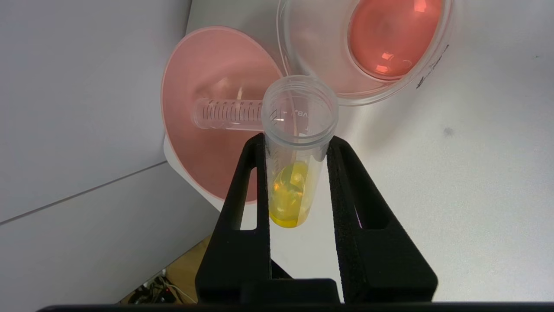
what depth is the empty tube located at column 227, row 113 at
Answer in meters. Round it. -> The empty tube located at column 227, row 113 sits about 0.26 meters away.
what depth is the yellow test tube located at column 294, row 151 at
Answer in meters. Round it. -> The yellow test tube located at column 294, row 151 sits about 0.12 meters away.
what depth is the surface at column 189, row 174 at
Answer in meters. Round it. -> The surface at column 189, row 174 sits about 0.28 meters away.
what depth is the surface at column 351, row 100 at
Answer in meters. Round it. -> The surface at column 351, row 100 sits about 0.24 meters away.
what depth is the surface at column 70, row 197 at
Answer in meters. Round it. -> The surface at column 70, row 197 sits about 0.33 meters away.
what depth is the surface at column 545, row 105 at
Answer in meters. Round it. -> The surface at column 545, row 105 sits about 0.18 meters away.
